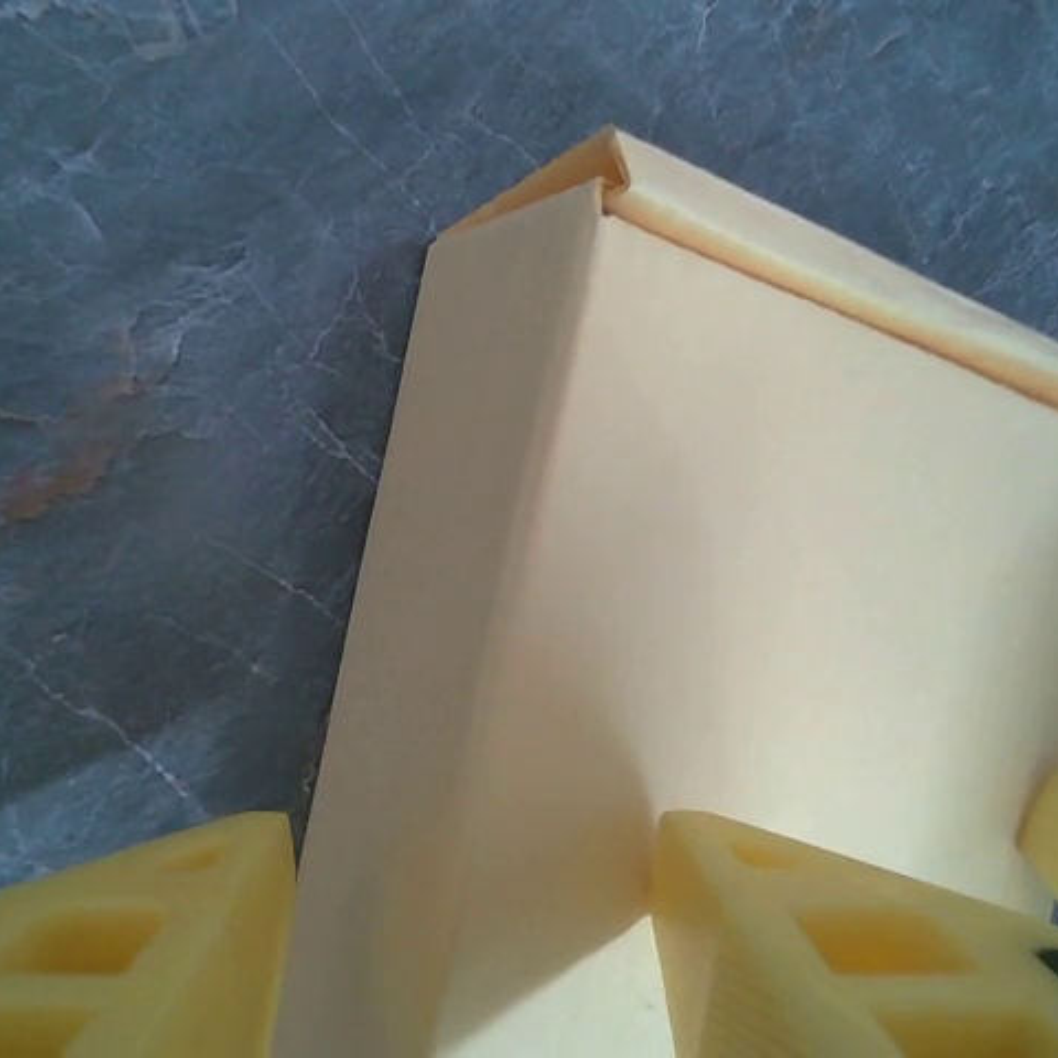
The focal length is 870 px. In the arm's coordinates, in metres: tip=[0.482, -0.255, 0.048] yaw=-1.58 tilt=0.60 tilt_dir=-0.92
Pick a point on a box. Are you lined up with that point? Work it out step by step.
Box: at (803, 574)
Spot straight below the gripper: (472, 851)
Gap right in the image ≈ 0.038 m
Gap up in the image ≈ 0.028 m
Image right, in the arm's axes = (cos(yaw), sin(yaw)) = (cos(-1.58), sin(-1.58)) = (-0.009, -1.000)
Image up, in the arm's axes = (-sin(yaw), cos(yaw)) = (1.000, -0.009)
Move = gap right * image right + gap up * image up = 0.038 * (-0.009, -1.000) + 0.028 * (1.000, -0.009) = (0.028, -0.038) m
New position = tip + move = (0.482, -0.255) + (0.028, -0.038) = (0.510, -0.293) m
Distance to move = sqrt(0.028^2 + (-0.038)^2) = 0.047 m
Lined up (within 0.02 m)? 0.047 >= 0.02, so no
